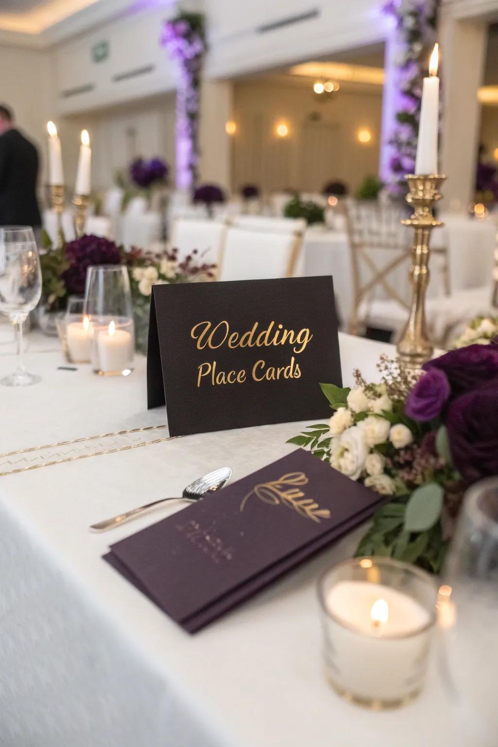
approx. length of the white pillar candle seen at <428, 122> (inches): 5
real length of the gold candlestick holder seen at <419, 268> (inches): 8
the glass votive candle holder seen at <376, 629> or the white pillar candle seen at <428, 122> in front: glass votive candle holder
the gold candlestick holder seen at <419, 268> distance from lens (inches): 43
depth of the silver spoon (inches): 30
